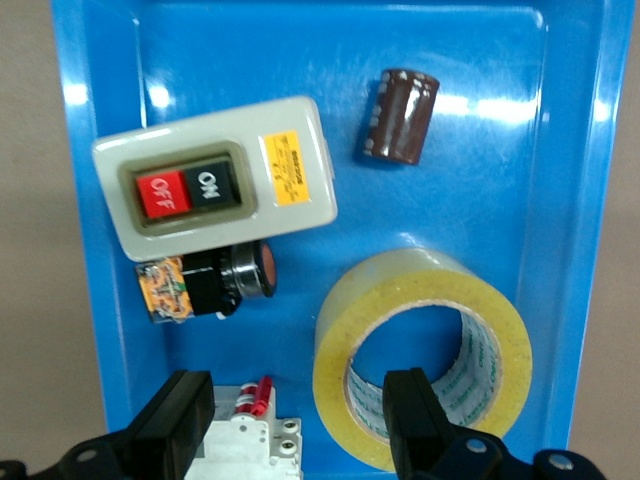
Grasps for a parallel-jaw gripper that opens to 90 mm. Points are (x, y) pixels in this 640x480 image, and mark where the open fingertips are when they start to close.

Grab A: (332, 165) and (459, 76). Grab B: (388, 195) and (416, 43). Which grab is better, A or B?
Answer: B

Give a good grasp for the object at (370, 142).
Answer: [[391, 197], [398, 39]]

